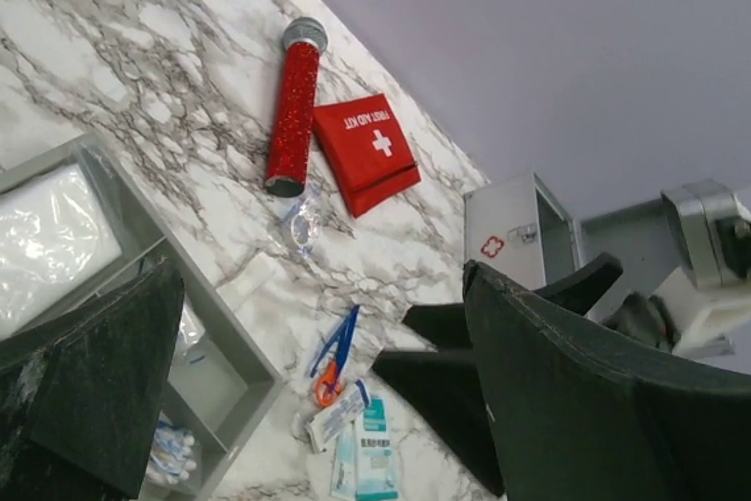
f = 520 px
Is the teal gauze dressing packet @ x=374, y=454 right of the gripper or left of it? right
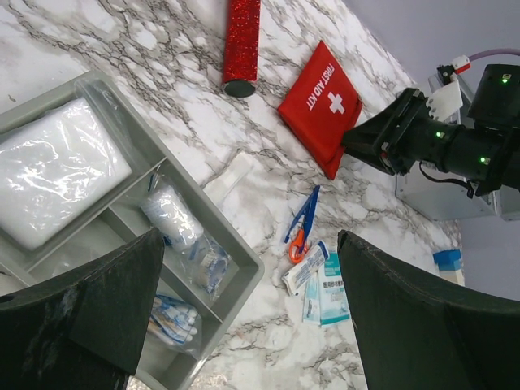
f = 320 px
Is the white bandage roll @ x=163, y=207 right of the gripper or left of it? left
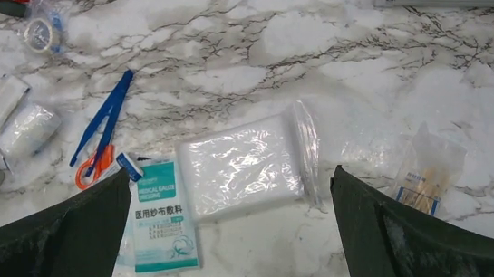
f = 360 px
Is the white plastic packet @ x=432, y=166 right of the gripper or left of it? right
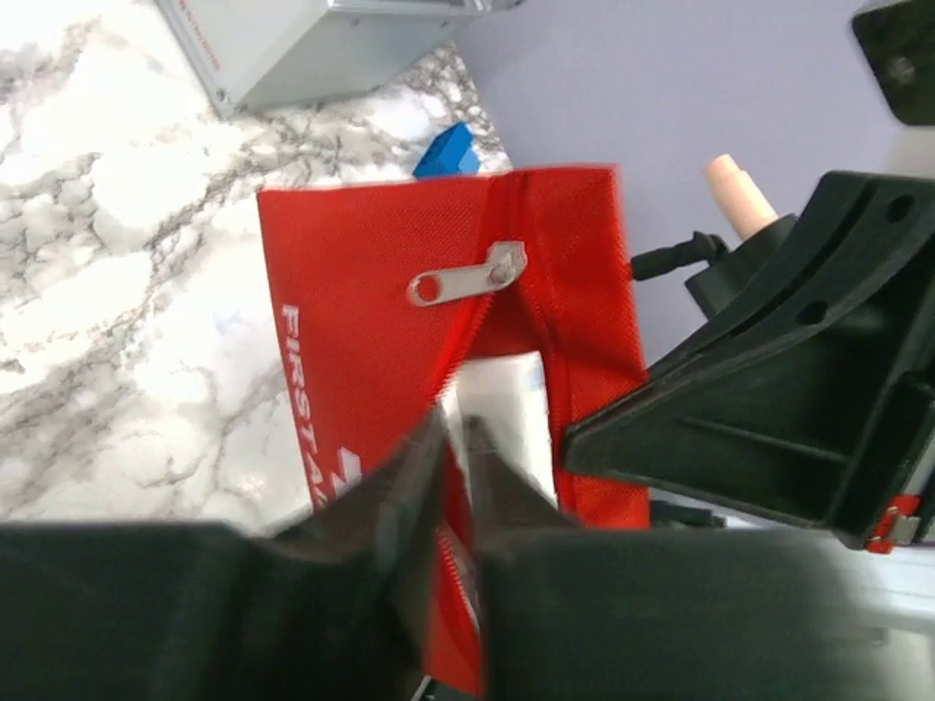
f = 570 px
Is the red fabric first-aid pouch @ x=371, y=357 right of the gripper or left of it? left
